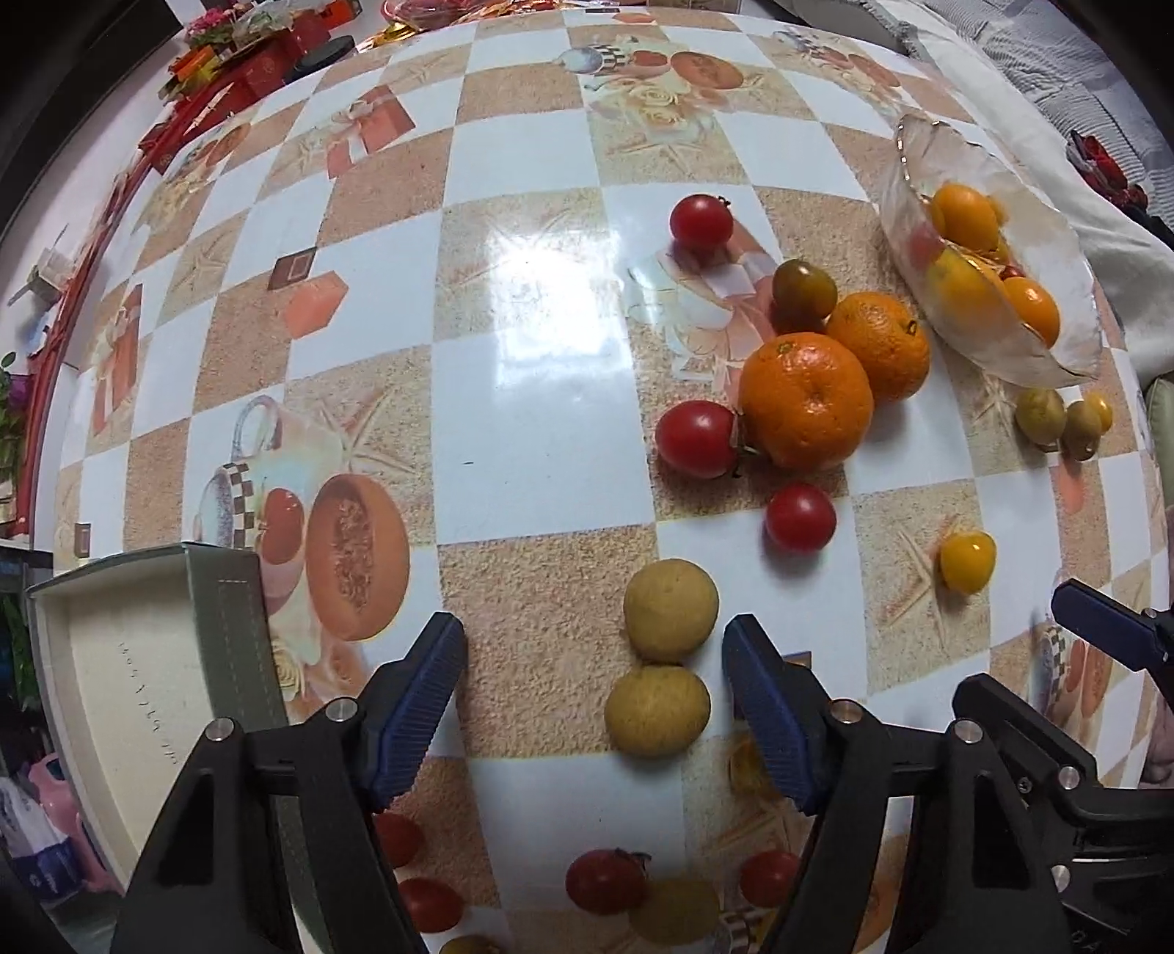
If the tan round fruit near (670, 597) got shoved toward the yellow cherry tomato near (968, 555), would it move to the right from the camera's view?
(A) no
(B) yes
B
Which way would a fan aimed from the yellow cherry tomato near (968, 555) at the tan round fruit near (670, 597) push the air, left or right as seen by the camera?
(A) left
(B) right
A
